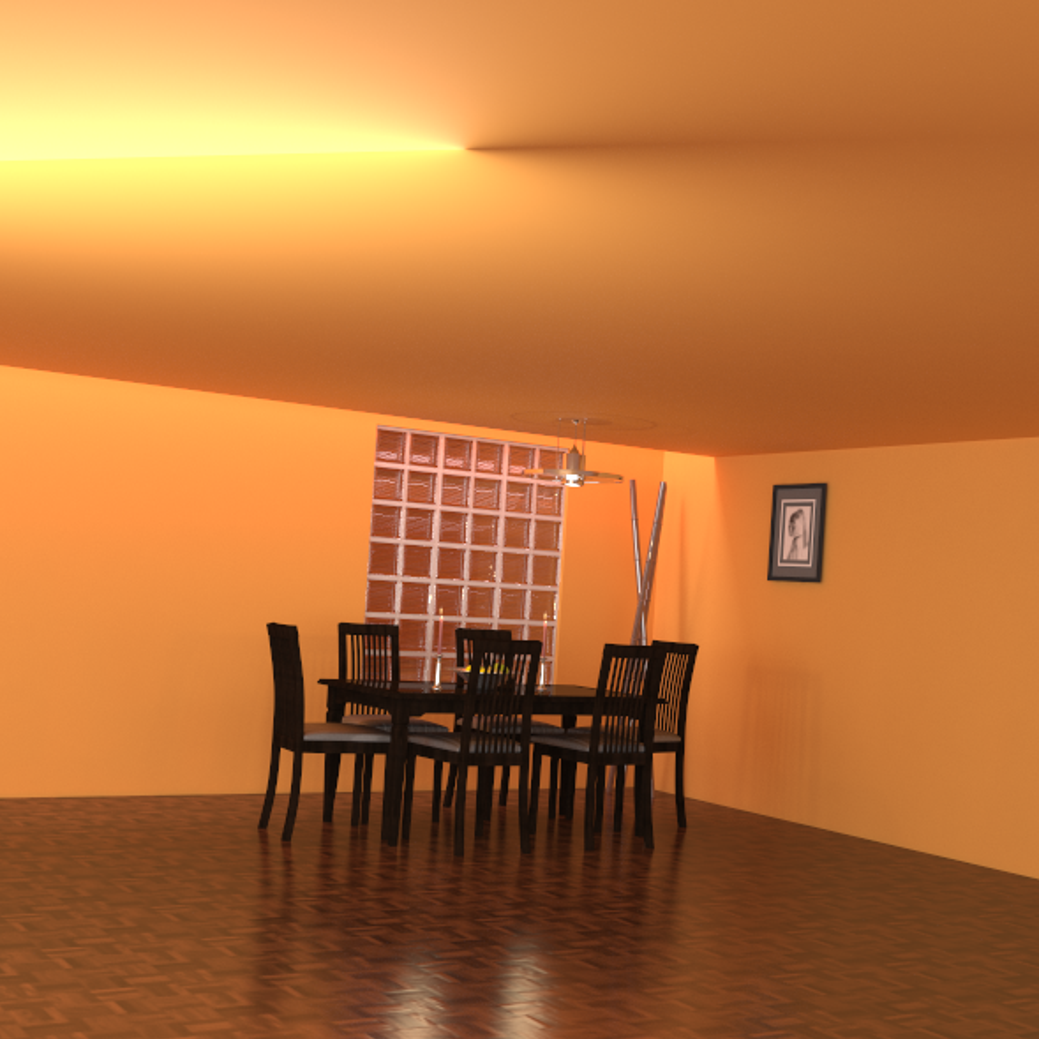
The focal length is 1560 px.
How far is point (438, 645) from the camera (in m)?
6.163
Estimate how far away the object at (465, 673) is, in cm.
639.5
